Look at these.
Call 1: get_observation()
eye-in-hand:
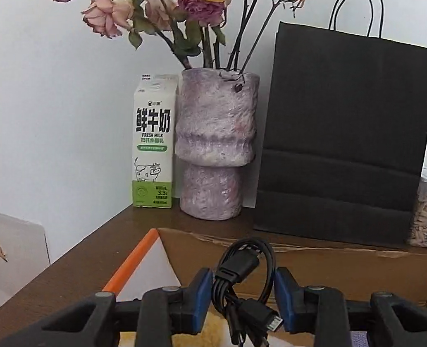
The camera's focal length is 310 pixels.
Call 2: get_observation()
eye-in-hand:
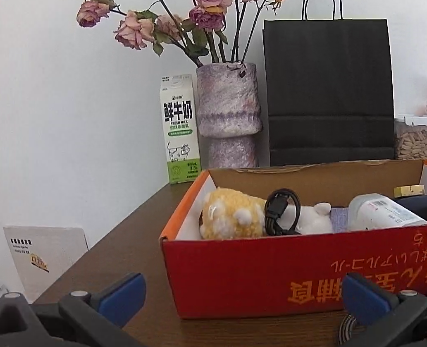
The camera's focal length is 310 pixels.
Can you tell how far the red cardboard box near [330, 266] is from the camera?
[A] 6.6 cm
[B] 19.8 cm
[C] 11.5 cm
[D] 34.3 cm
B

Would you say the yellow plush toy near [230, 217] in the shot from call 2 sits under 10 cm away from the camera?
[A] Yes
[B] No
B

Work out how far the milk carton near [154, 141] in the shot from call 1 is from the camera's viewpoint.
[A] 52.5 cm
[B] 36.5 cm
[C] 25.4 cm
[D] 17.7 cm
A

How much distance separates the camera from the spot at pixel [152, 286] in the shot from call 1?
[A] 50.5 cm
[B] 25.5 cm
B

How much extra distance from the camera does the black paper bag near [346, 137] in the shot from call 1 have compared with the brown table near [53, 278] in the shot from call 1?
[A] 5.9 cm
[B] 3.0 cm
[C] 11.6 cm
C

